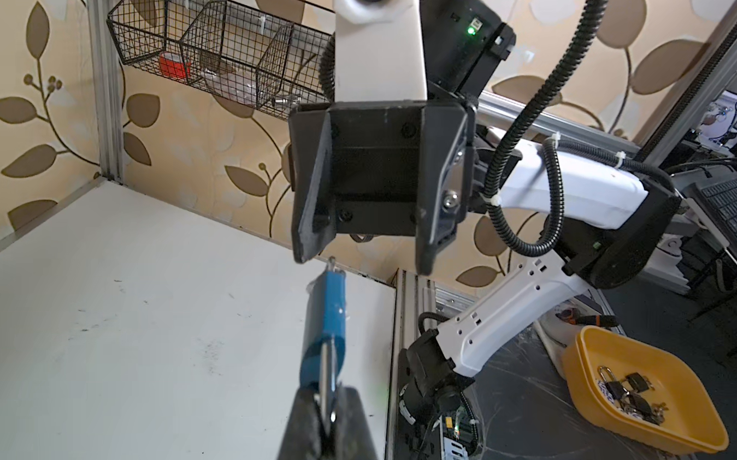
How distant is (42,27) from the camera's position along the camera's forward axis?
53.9 cm

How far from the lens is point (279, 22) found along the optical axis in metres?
0.605

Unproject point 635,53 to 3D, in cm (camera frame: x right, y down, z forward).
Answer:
(41.8, -26.4, 60.8)

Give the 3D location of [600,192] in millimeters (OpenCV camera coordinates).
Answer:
(228, -37, 389)

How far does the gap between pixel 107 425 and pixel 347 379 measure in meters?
0.348

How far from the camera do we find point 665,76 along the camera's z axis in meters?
0.622

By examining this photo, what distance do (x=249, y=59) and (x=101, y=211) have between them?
1.407ft

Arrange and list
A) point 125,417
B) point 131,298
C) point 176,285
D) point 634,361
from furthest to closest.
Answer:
point 634,361 → point 176,285 → point 131,298 → point 125,417

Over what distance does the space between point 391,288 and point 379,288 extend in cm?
2.8

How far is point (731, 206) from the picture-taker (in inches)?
25.52

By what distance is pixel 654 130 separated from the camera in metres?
0.649

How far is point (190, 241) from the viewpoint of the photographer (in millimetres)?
732

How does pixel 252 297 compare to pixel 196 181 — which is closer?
pixel 252 297

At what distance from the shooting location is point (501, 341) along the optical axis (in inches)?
20.20

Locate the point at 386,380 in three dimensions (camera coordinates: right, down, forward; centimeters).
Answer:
(2.7, 24.1, 65.8)

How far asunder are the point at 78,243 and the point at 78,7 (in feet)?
1.350

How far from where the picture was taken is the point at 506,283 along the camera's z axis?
0.516 meters

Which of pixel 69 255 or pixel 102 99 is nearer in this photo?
pixel 69 255

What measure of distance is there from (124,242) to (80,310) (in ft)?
0.519

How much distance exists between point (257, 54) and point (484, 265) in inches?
25.12

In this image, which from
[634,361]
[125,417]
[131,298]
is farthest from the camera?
[634,361]

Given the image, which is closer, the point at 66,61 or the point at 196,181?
the point at 66,61

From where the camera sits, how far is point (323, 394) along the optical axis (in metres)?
0.090
